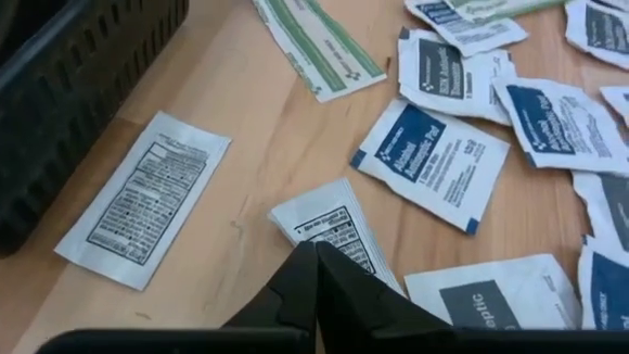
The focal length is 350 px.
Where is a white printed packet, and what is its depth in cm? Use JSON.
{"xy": [502, 294], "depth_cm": 11.2}
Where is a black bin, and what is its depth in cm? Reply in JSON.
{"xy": [17, 135], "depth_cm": 8.4}
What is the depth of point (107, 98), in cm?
12.1
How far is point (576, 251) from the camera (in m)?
0.123
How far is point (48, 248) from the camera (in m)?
0.110
